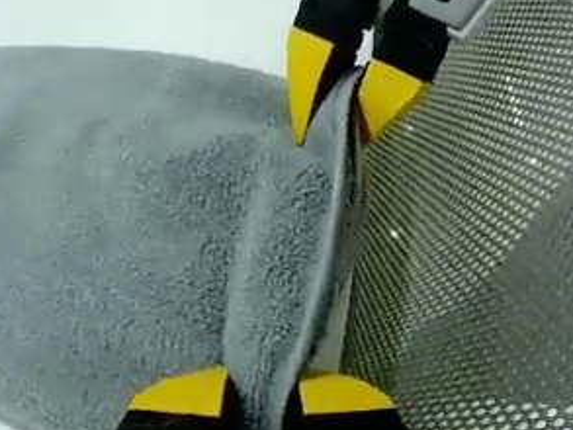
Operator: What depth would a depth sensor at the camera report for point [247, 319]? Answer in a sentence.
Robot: That's 4.8 inches.
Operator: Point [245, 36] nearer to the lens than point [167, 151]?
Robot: No.
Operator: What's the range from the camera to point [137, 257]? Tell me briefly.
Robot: About 5.8 inches.
